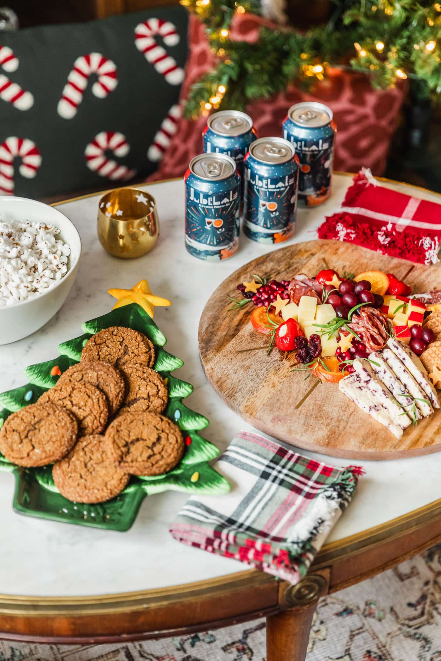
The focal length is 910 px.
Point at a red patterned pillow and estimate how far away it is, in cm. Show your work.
Position in the image: (268, 116)
Opposite edges: (180, 96), (396, 120)
Span in pixels = sqrt((396 - 180)**2 + (120 - 96)**2) = 217 px
Real span ~ 35.2 cm
Distance = focal length * real span / span in pixels = 910 * 35.2 / 217 = 147.6 cm
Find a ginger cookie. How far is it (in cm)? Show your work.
Position in the image: (89, 472)
Opposite edges: (52, 469), (129, 476)
Span in pixels = sqrt((129 - 52)**2 + (476 - 469)**2) = 77 px
Real span ~ 7.2 cm
Distance = focal length * real span / span in pixels = 910 * 7.2 / 77 = 85.1 cm
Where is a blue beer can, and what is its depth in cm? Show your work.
Position in the image: (270, 190)
Opposite edges: (268, 242), (272, 137)
Span in pixels = sqrt((272 - 268)**2 + (242 - 137)**2) = 105 px
Real span ~ 12.3 cm
Distance = focal length * real span / span in pixels = 910 * 12.3 / 105 = 106.6 cm
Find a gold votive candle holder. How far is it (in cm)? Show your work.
Position in the image: (127, 223)
Opposite edges: (126, 187), (129, 258)
Span in pixels = sqrt((129 - 126)**2 + (258 - 187)**2) = 71 px
Real span ~ 8.6 cm
Distance = focal length * real span / span in pixels = 910 * 8.6 / 71 = 110.2 cm
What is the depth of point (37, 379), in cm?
92.3
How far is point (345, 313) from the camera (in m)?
0.980
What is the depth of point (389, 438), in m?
0.890
